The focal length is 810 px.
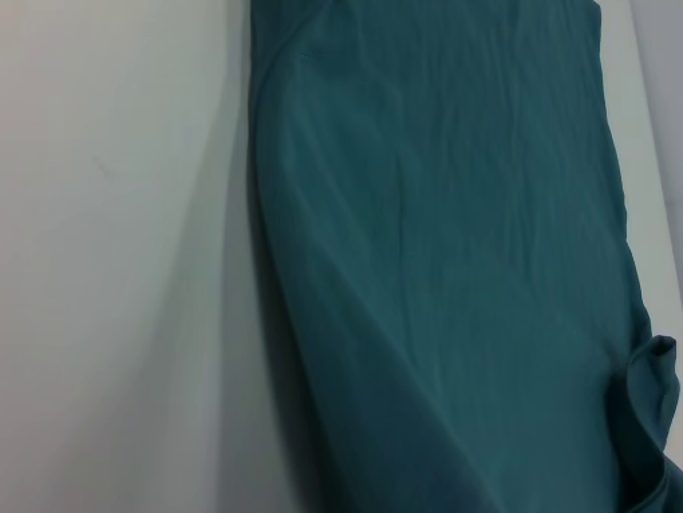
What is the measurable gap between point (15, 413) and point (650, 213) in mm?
819

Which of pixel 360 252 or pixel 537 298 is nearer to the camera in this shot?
pixel 360 252

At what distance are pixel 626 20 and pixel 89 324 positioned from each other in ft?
3.31

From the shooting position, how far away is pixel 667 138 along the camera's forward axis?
1.02 metres

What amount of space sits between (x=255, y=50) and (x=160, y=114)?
0.06 meters

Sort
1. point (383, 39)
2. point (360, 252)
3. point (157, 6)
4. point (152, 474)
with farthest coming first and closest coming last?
1. point (383, 39)
2. point (360, 252)
3. point (157, 6)
4. point (152, 474)

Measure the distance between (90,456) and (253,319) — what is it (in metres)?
0.07

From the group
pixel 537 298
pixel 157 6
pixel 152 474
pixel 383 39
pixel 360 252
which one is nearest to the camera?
pixel 152 474

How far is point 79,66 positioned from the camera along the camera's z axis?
0.608 feet

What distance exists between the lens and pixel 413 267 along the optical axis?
1.009 ft

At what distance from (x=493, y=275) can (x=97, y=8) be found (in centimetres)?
24.3

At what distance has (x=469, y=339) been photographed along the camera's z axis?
343mm

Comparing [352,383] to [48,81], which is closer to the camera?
[48,81]

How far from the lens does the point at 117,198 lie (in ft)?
0.61

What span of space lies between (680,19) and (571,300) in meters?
0.71

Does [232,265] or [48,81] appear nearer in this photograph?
[48,81]

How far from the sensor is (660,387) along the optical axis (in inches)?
21.41

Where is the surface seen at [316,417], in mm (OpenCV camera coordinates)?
(-7, 46, 235)

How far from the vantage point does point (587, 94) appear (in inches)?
27.19

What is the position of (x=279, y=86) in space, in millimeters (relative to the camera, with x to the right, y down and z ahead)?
(-19, -51, 242)

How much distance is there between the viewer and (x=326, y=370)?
228 mm

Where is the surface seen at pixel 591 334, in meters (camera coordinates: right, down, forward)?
(0.155, 0.048, 0.517)

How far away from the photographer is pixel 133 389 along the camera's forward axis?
0.18 m
